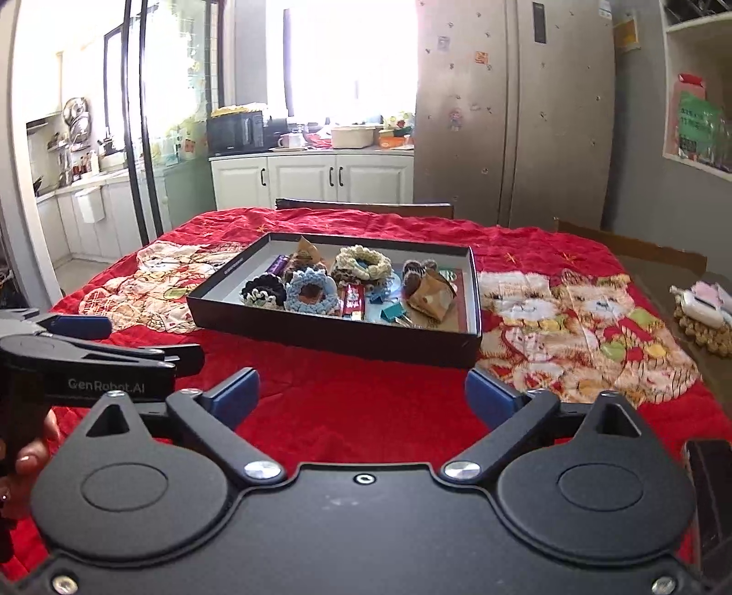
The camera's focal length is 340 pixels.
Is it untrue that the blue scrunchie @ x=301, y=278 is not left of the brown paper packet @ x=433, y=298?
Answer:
yes
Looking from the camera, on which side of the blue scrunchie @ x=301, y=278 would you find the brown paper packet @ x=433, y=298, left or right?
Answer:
right
